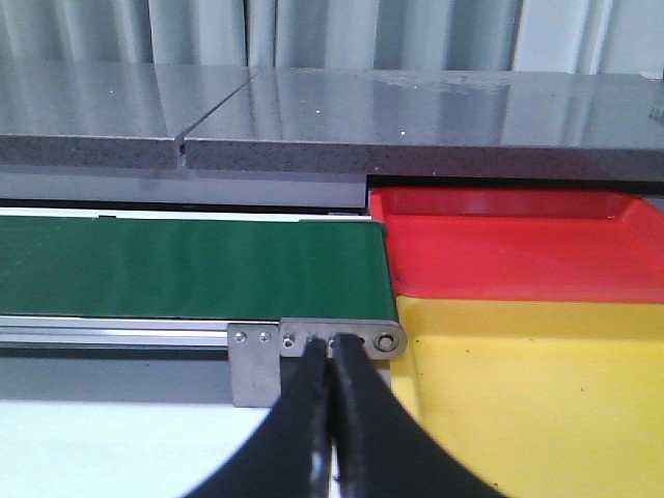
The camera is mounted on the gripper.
| direct distance the spot at pixel (286,278)–the spot at pixel (658,166) (m) | 0.472 |
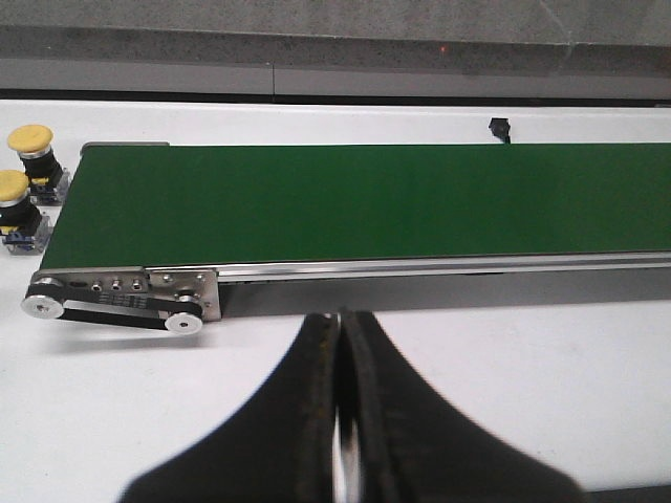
| direct distance the spot at pixel (66,58)–the spot at pixel (186,89) (m) | 0.138 |
